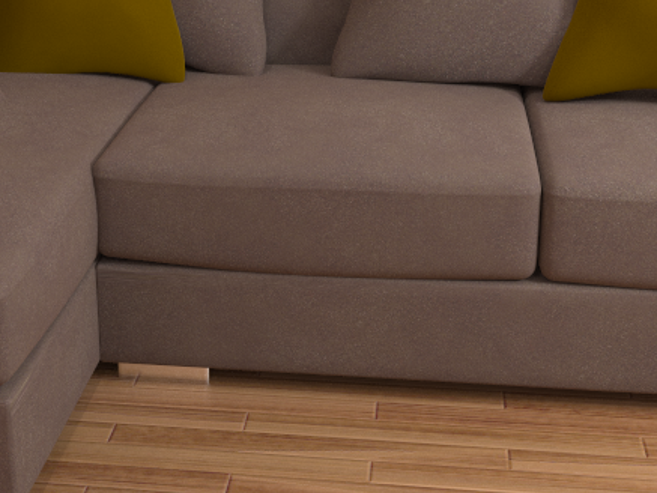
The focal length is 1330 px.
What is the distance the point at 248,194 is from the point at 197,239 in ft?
0.53

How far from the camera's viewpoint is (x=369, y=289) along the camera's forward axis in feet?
9.90

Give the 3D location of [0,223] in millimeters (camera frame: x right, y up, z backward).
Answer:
(-651, 45, -2611)

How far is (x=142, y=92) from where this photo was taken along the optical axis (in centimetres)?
355

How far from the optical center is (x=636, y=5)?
327 cm

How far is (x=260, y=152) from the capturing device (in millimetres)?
3003

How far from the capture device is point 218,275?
120 inches

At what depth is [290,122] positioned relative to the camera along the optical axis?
124 inches

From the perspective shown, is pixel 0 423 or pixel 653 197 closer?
pixel 0 423

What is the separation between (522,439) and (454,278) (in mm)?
373

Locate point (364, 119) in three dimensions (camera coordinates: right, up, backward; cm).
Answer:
(8, 30, -318)

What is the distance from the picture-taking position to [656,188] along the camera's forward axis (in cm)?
288

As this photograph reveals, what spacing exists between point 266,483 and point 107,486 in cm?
33

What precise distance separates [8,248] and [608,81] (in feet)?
5.22

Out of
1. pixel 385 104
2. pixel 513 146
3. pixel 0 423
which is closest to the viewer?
pixel 0 423

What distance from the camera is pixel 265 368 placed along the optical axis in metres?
3.12

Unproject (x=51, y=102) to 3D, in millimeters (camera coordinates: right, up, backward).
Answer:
(-698, 362, -3312)

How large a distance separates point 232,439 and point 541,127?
1.05 m

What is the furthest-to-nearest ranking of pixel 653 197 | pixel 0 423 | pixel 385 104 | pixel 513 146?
1. pixel 385 104
2. pixel 513 146
3. pixel 653 197
4. pixel 0 423

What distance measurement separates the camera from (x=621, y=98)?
342 centimetres

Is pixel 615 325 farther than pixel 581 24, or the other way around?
pixel 581 24

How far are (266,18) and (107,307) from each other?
1.12m

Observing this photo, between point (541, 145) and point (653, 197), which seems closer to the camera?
point (653, 197)
